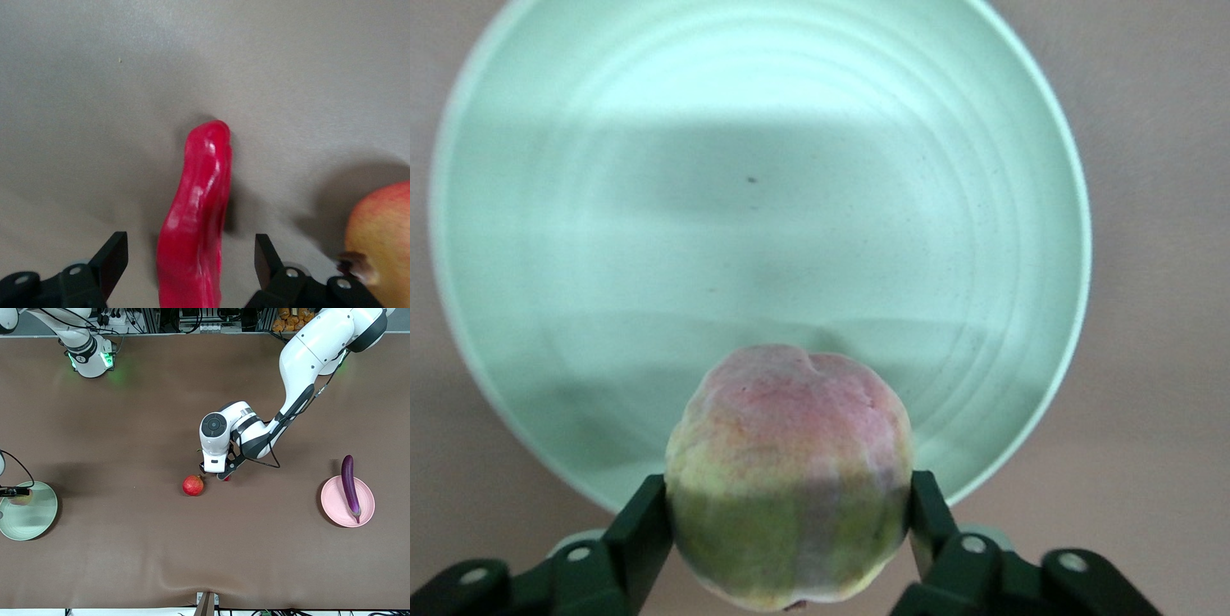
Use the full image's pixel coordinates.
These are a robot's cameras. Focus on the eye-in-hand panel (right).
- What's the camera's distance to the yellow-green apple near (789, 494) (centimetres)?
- 12 centimetres.
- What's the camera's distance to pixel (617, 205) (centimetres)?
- 18 centimetres.
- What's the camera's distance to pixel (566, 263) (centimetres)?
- 19 centimetres.
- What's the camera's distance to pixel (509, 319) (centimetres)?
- 19 centimetres.
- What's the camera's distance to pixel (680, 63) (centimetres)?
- 17 centimetres.
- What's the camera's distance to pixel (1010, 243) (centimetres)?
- 18 centimetres.
